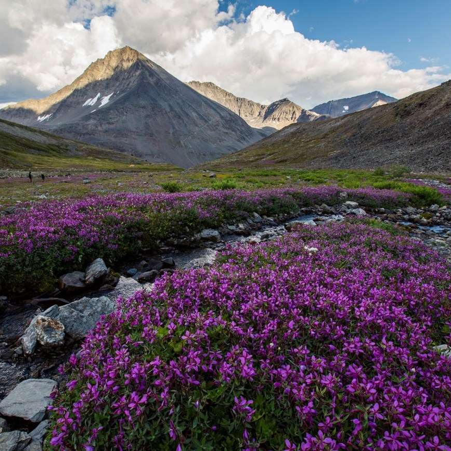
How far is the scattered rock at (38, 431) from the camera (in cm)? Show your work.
Endpoints: (44, 419), (35, 441)
True size ≈ 30.3 cm
Size in the image = √((44 − 35)² + (441 − 419)²) = 24 px
Focal length ≈ 270 px
Distance from the camera = focal length × true size / size in the image = 270 × 30.3 / 24 = 340.9 cm
